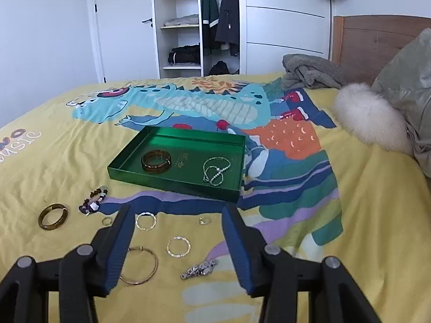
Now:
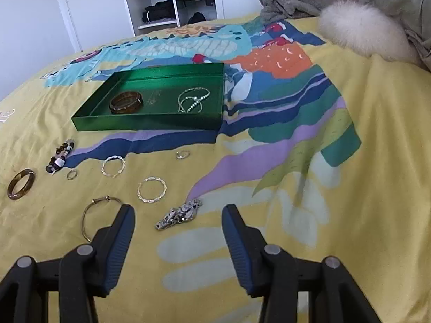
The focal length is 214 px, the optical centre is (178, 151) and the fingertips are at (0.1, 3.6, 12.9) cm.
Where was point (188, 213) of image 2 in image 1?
[206, 269]
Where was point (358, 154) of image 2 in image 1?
[339, 239]
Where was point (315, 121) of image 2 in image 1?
[312, 204]
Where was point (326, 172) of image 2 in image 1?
[313, 249]
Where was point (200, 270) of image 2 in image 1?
[213, 311]
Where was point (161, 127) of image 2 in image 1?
[187, 192]
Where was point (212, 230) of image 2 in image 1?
[224, 284]
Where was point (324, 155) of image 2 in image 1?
[314, 236]
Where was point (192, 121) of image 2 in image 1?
[214, 192]
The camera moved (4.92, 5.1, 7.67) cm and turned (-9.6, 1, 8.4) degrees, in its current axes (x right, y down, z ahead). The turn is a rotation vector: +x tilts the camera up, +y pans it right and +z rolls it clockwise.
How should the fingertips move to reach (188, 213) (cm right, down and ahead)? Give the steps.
Match in image 1: (206, 269)
Lens distortion: too large to triangulate
Depth ≈ 23.9 cm
Right of the camera ≈ 1.1 cm
Down from the camera ≈ 7.1 cm
Offset = (right, down, depth) − fingertips = (1.1, 7.1, 23.9) − (0.1, 3.6, 12.9) = (1.0, 3.5, 11.0) cm
If I closed now, would that point be between the fingertips? no
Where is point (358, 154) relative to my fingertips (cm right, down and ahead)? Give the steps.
Match in image 1: (339, 239)
Lens distortion: too large to triangulate
Depth ≈ 17.4 cm
Right of the camera ≈ 19.9 cm
Down from the camera ≈ 0.3 cm
Offset = (right, down, depth) − fingertips = (19.9, 0.3, 17.4) − (0.1, 3.6, 12.9) = (19.8, -3.3, 4.5) cm
If I closed now, would that point be between the fingertips? no
